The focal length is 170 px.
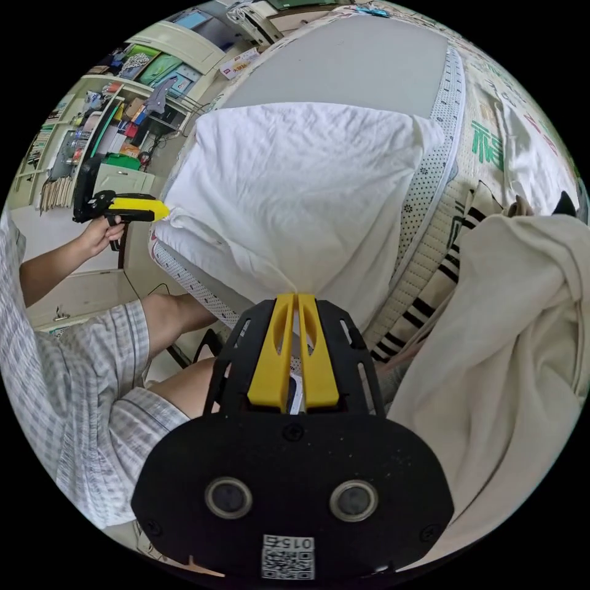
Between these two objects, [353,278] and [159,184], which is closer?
[353,278]

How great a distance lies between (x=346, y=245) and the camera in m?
0.184

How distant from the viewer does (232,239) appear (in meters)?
0.236

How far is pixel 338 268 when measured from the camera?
0.627ft

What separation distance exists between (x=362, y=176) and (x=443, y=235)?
4.74 inches

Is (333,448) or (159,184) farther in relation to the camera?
(159,184)

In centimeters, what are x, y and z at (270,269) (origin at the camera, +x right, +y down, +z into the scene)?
(-3.4, -3.7, 21.7)

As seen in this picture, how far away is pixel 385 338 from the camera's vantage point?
0.656ft

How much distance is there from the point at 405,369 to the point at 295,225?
0.201 m

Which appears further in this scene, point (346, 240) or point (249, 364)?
point (346, 240)

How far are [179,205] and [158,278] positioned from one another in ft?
4.206

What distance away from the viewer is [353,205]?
0.573ft

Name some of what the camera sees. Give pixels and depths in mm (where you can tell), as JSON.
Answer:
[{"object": "cream garment", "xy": [522, 319]}, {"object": "shirt", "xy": [295, 184], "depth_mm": 194}]

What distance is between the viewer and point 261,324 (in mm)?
90

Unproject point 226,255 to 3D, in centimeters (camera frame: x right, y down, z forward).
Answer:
(-10.7, -6.6, 24.6)

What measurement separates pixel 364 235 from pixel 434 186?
11.7cm

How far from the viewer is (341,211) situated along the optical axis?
0.180 meters

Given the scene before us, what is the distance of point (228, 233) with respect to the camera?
238mm
